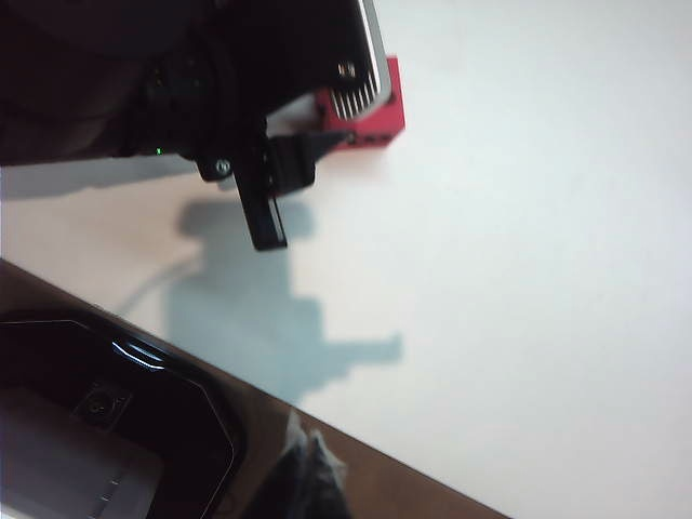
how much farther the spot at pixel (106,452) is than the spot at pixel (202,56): 63.1 cm
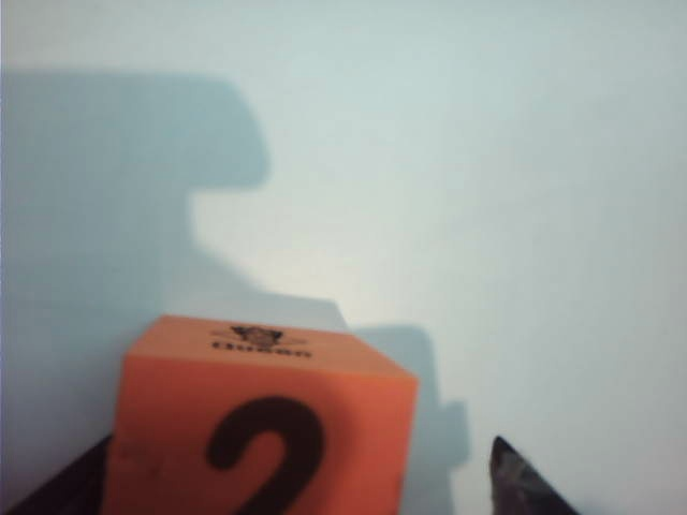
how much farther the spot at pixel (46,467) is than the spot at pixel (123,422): 4.4 cm
